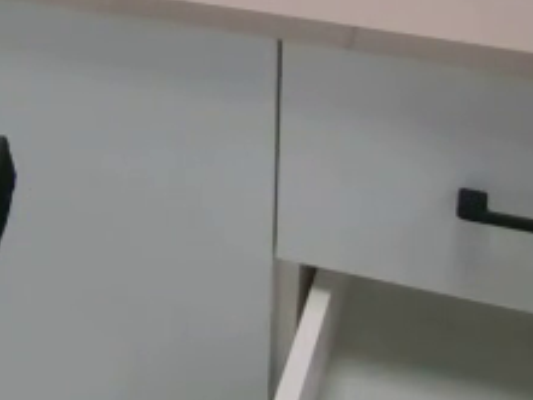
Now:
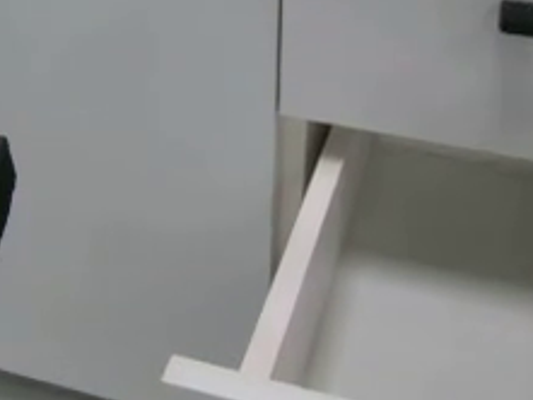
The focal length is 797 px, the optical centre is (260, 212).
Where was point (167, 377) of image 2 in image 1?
out of view
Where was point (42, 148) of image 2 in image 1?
[69, 270]
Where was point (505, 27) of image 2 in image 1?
[461, 213]
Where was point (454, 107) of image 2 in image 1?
[423, 264]
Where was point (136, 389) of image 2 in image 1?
out of view
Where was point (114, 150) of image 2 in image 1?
[133, 276]
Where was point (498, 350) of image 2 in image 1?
out of view
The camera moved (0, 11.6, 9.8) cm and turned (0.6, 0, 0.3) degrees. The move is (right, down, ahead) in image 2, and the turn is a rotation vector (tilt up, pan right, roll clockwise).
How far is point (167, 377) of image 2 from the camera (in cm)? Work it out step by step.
Same point in image 1: out of view, so can't triangulate
Depth ≈ 41.4 cm
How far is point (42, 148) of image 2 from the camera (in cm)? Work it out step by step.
Same point in image 1: (69, 270)
Lens distortion: small
Without the rotation = (69, 270) rotated by (-0.6, 0, -0.3) degrees = (69, 279)
Parallax in y = 279 - 148 = 131 px
Pixels from centre = 279 - 212 = 67 px
Depth = (focal length × move down - pixels from centre × move ahead) / parallax = (797 × 11.6 - 67 × 9.8) / 131 = (9245.2 - 656.6) / 131 = 8588.6 / 131 = 65.6 cm
